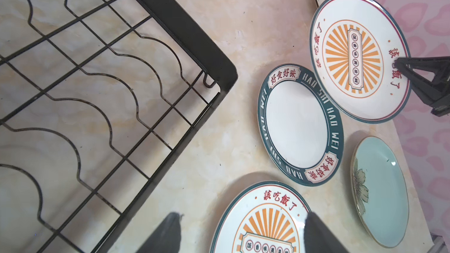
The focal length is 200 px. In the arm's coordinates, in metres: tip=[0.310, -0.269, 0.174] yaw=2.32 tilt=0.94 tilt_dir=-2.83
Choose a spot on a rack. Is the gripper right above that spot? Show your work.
Rack: pixel (81, 35)
Spot straight below the gripper: (166, 204)
Offset right in the image ~ -0.111 m
Offset up in the image ~ 0.161 m
Image right, in the arm's axes = (cos(yaw), sin(yaw)) = (cos(2.32), sin(2.32)) = (-0.681, 0.732)
Image up, in the arm's axes = (-sin(yaw), cos(yaw)) = (-0.732, -0.681)
Move = offset right * image right + offset up * image up = -0.111 * (-0.681, 0.732) + 0.161 * (-0.732, -0.681) = (-0.042, -0.191) m
Target = tip + move = (0.310, -0.269) + (-0.042, -0.191) = (0.268, -0.460) m
Distance to move = sqrt((-0.042)**2 + (-0.191)**2) = 0.196 m
Lined up (within 0.02 m)? 0.196 >= 0.02, so no
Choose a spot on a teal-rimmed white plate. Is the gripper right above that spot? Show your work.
Teal-rimmed white plate: pixel (298, 114)
Spot straight below the gripper: (166, 204)
Offset right in the image ~ 0.221 m
Offset up in the image ~ 0.137 m
Image right, in the arm's axes = (cos(yaw), sin(yaw)) = (cos(2.32), sin(2.32)) = (-0.681, 0.732)
Image up, in the arm's axes = (-sin(yaw), cos(yaw)) = (-0.732, -0.681)
Move = offset right * image right + offset up * image up = 0.221 * (-0.681, 0.732) + 0.137 * (-0.732, -0.681) = (-0.251, 0.068) m
Target = tip + move = (0.310, -0.269) + (-0.251, 0.068) = (0.059, -0.201) m
Distance to move = sqrt((-0.251)**2 + 0.068**2) = 0.260 m
Lined up (within 0.02 m)? 0.260 >= 0.02, so no
